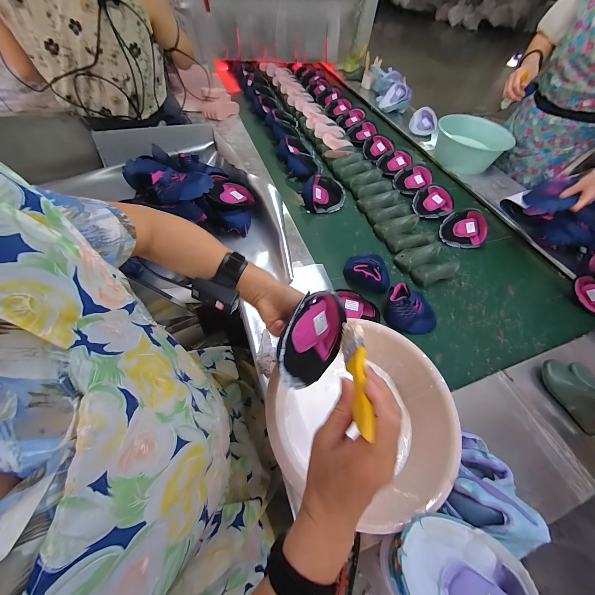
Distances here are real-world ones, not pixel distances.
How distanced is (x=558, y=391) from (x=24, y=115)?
1547 mm

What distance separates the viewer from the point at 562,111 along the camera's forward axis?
3.033ft

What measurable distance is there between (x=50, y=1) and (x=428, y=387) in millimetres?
1275

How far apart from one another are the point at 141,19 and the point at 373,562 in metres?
1.384

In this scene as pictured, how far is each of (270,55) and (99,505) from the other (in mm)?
2440

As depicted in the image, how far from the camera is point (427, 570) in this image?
1.008 feet

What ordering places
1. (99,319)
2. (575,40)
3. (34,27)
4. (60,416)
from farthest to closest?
1. (575,40)
2. (34,27)
3. (99,319)
4. (60,416)

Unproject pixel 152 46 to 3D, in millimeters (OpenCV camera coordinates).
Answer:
(-455, -789, 796)

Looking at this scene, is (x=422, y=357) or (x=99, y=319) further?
(x=422, y=357)

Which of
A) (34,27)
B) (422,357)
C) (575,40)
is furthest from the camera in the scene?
(575,40)

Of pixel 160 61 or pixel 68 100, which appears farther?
pixel 160 61

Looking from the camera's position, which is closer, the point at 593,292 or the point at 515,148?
the point at 593,292

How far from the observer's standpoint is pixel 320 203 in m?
0.933

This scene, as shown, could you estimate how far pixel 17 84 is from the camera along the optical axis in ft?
5.202

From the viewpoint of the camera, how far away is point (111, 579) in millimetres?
170

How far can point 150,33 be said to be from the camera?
2.556 ft

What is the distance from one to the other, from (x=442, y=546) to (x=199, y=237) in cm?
53.5

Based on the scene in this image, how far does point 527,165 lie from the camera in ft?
3.552

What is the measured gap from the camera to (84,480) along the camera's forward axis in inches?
6.88

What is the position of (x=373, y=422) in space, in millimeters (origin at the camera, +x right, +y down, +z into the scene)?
(61, 101, 205)

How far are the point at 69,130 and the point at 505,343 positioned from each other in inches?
55.33

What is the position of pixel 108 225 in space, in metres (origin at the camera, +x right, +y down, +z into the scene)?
(-0.208, -0.079, 0.279)

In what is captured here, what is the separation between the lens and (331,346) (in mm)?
413
